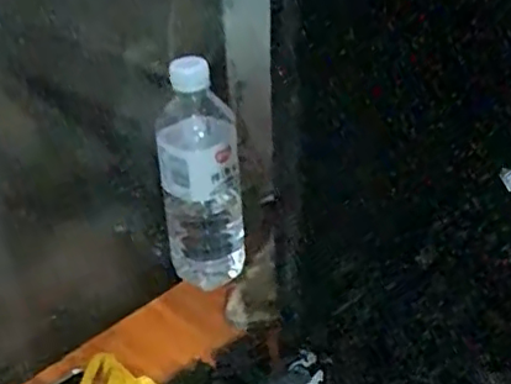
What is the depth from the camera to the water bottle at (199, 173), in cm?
64.6
